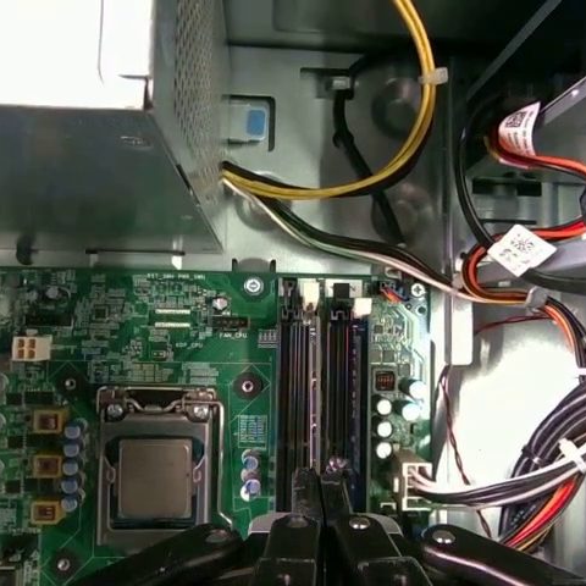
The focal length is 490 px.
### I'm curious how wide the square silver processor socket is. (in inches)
approximately 1.2 inches

